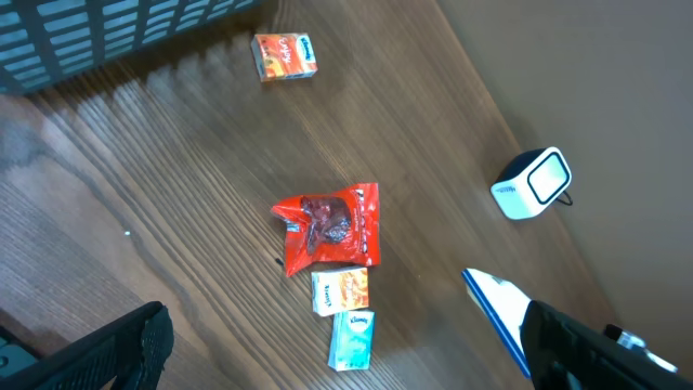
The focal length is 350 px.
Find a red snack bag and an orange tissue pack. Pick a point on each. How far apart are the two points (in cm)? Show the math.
Red snack bag: at (332, 221), depth ≈ 42.6 cm
Orange tissue pack: at (283, 50), depth ≈ 43.6 cm
Offset in the image plane ≈ 22.1 cm
Depth offset = 43.6 - 42.6 = 1.0 cm
Straight-line distance = √(offset in the image plane² + depth offset²) = √(22.1² + 1.0²) = 22.1 cm
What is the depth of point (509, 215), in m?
0.664
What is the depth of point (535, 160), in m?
0.620
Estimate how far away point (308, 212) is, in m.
0.413
